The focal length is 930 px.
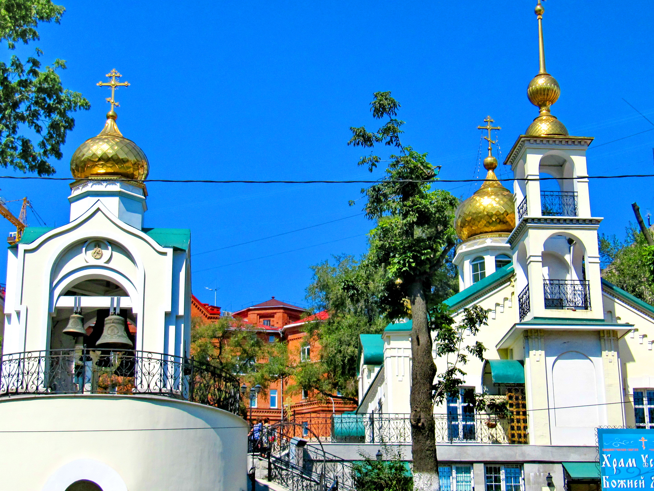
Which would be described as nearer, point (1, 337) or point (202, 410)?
point (202, 410)

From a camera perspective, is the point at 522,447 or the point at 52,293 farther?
the point at 522,447

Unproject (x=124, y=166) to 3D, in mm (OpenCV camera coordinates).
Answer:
(-4381, -1706, 20223)

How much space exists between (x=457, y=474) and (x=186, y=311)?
879 cm

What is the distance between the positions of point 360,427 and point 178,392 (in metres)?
10.3

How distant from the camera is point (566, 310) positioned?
26.7 metres

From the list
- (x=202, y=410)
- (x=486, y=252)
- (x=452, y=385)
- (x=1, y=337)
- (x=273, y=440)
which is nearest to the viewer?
(x=202, y=410)

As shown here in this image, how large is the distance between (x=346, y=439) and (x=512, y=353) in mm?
5687

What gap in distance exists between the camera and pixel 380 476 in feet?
70.1

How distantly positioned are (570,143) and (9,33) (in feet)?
52.8

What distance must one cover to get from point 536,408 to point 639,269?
18.0 metres

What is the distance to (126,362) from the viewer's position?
57.2 ft

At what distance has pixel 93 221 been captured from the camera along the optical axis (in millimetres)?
18574

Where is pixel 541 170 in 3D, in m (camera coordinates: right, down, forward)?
(6.60, -2.31, 28.49)

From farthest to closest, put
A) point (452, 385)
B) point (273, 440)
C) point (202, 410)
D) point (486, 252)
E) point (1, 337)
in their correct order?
point (1, 337)
point (486, 252)
point (273, 440)
point (452, 385)
point (202, 410)

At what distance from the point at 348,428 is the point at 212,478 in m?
9.99

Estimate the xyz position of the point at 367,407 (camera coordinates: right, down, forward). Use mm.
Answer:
(1545, 6184, 35282)

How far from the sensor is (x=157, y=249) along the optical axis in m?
18.4

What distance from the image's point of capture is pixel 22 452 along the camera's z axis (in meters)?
15.9

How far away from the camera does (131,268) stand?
1841 centimetres

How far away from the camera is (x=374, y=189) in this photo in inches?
841

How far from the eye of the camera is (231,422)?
58.3 ft

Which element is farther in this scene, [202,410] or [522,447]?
[522,447]
